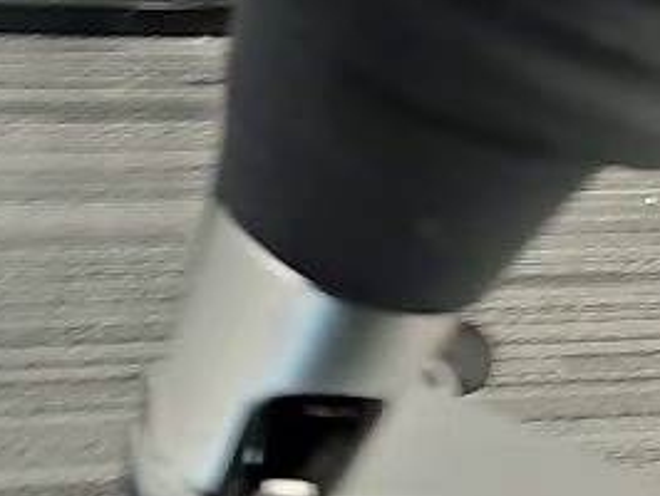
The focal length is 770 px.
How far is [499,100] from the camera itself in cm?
6.7

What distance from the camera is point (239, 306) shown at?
8.2cm

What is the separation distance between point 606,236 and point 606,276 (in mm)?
31

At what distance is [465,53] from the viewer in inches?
2.52

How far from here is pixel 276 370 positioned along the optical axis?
85 mm

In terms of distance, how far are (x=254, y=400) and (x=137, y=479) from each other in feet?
0.13

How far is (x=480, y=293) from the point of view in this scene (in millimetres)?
86

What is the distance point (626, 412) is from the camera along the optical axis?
0.65 meters

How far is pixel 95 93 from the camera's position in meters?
0.54

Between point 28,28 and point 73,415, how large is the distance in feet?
0.90

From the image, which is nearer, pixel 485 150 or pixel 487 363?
pixel 485 150

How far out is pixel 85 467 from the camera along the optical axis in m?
0.53

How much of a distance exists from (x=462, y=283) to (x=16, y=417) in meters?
0.50

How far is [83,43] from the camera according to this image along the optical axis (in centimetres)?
54.2

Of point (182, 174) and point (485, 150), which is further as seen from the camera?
point (182, 174)

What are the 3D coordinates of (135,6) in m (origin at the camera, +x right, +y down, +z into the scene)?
(-0.141, -0.176, 0.543)

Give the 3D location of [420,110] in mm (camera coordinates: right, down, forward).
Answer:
(8, -12, 68)

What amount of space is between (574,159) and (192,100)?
1.688 feet

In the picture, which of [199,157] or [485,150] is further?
[199,157]

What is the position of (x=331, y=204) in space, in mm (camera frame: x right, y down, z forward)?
(0, -4, 75)

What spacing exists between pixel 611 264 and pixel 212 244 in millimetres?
617
